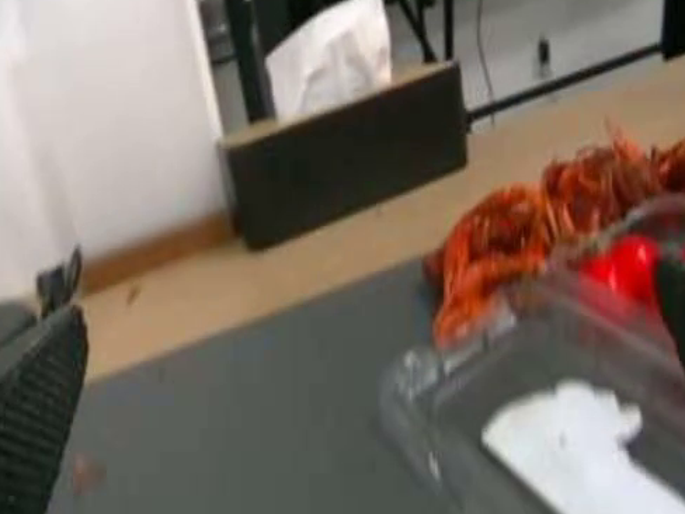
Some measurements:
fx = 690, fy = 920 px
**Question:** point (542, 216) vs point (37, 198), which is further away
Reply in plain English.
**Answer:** Farther: point (37, 198)

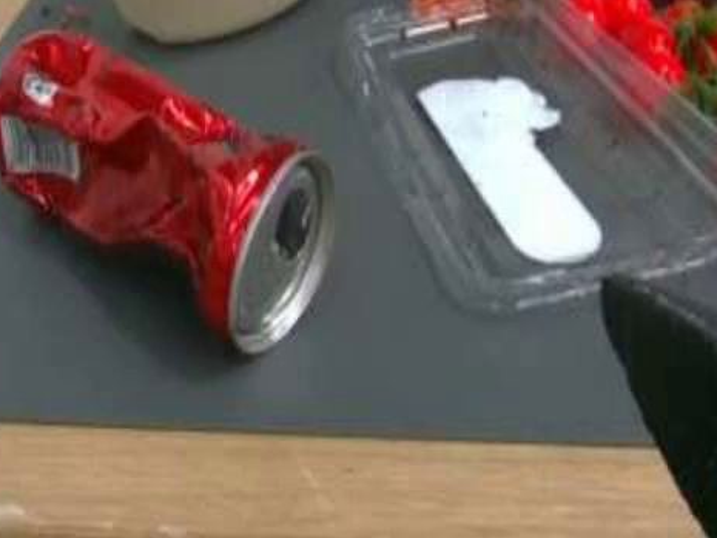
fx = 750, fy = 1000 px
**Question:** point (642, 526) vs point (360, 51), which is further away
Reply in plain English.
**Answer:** Farther: point (360, 51)

